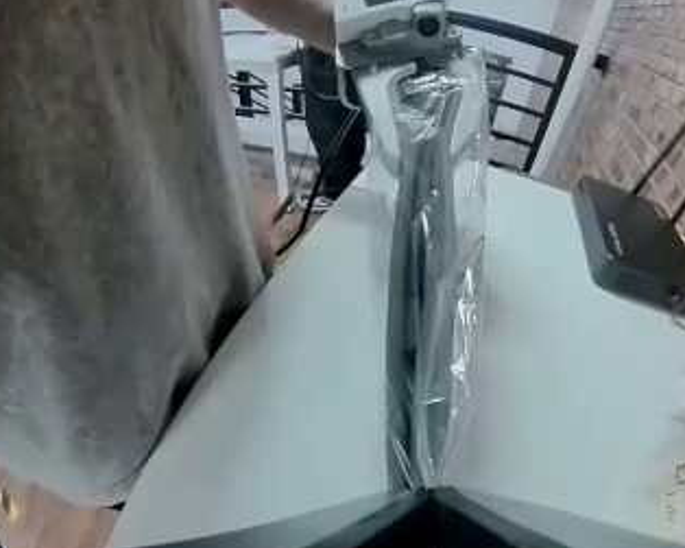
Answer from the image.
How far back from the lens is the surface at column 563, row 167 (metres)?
Close to 1.471 metres.

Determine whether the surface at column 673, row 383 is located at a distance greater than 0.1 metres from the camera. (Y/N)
Y

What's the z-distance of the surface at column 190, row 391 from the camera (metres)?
Approximately 0.269 metres.

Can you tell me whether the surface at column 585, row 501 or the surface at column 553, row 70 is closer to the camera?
The surface at column 585, row 501 is closest.

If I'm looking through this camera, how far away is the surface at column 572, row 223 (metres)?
That's 0.430 metres.

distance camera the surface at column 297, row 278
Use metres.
Approximately 0.356 metres.

